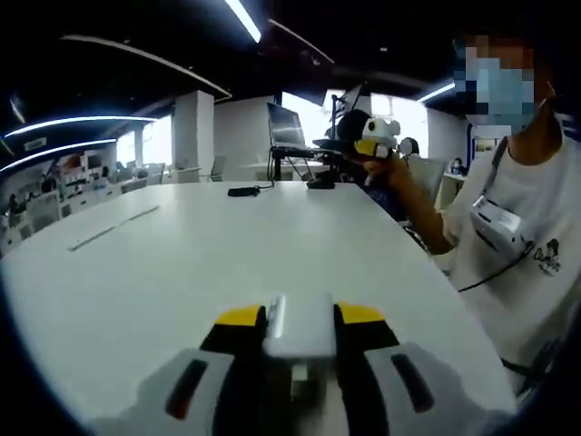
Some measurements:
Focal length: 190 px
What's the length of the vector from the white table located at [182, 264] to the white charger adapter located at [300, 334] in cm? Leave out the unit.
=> 17.2
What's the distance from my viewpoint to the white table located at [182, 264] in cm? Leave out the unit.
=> 18.5
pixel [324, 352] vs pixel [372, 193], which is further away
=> pixel [372, 193]
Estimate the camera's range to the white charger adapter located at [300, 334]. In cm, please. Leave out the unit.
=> 7.3
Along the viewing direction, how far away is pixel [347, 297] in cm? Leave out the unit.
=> 14.5
